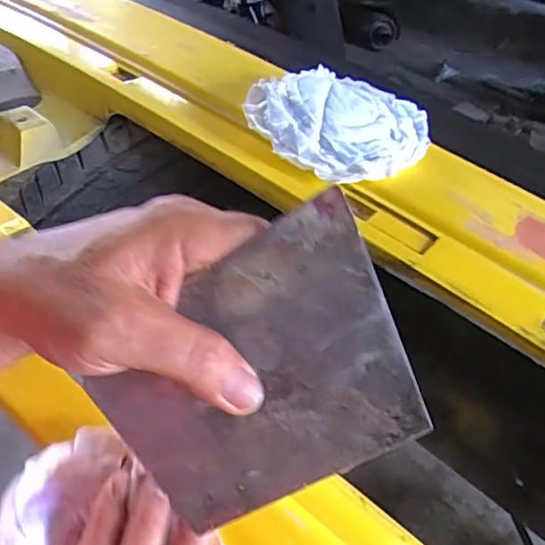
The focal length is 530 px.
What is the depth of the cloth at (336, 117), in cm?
54.5
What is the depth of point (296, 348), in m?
0.211
